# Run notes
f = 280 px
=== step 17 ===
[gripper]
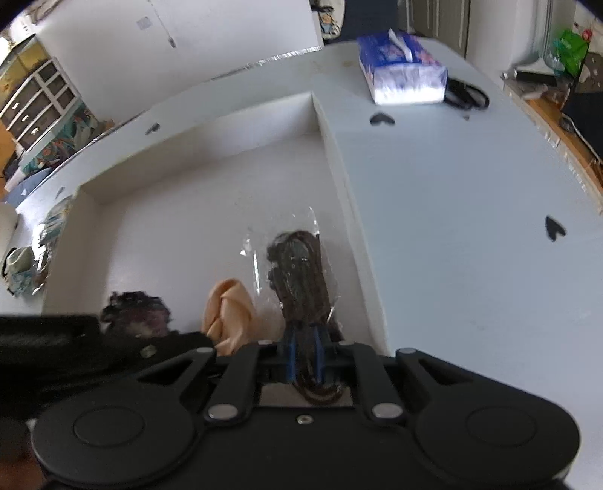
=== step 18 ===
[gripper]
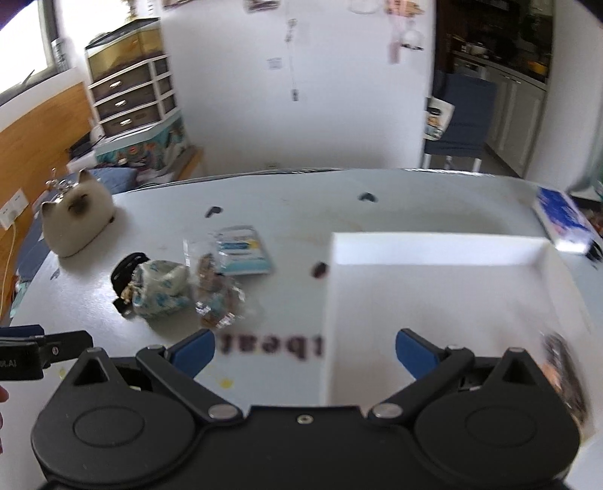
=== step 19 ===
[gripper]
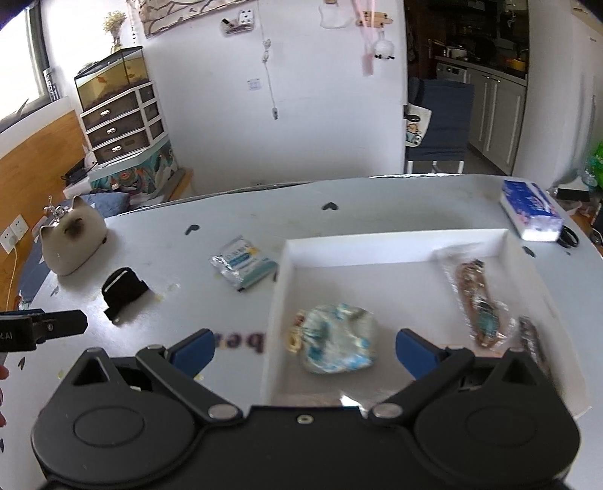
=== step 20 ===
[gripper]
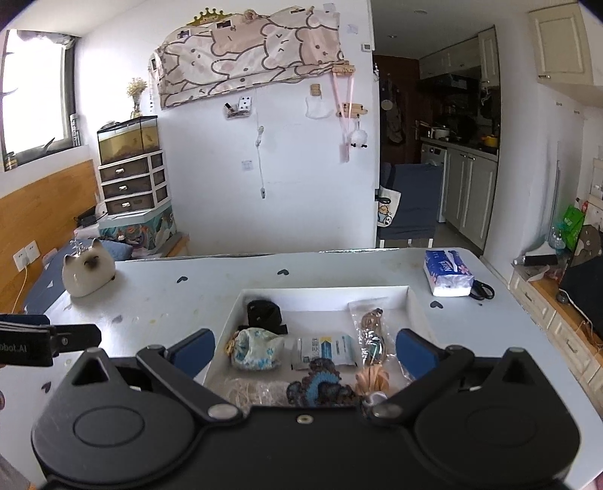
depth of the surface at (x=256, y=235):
61 inches
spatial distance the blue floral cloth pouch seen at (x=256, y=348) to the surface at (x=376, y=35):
115 inches
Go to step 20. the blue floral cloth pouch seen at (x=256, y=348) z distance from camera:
15 inches
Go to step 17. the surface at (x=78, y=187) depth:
10 inches
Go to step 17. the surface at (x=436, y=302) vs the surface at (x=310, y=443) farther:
The surface at (x=436, y=302)
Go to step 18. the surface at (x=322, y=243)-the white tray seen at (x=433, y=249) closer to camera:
The white tray seen at (x=433, y=249)
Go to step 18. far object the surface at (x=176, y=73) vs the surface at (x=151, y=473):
The surface at (x=176, y=73)
